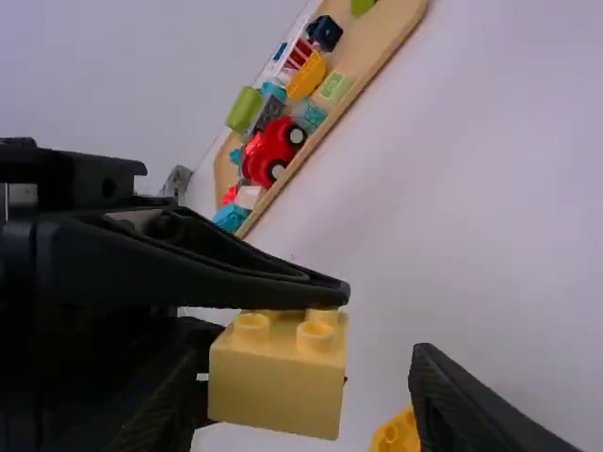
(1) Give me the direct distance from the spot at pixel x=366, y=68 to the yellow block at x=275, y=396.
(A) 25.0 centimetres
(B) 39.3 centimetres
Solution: B
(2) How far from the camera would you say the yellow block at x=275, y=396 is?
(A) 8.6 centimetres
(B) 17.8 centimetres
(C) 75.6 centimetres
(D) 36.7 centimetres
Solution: A
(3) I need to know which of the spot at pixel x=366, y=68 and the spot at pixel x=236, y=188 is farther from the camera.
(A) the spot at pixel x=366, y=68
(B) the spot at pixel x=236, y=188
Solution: B
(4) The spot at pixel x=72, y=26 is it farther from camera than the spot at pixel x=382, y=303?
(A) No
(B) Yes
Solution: B
